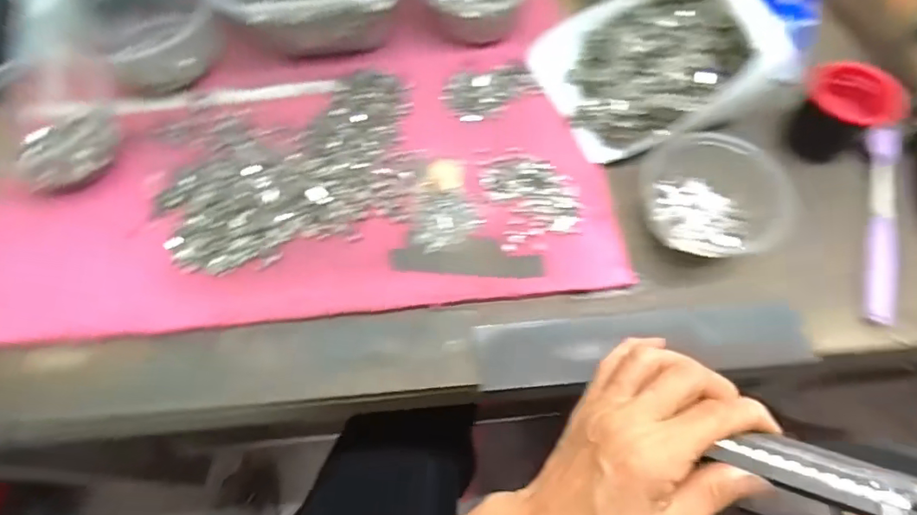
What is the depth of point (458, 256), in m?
0.410
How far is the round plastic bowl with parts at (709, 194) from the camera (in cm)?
40.7
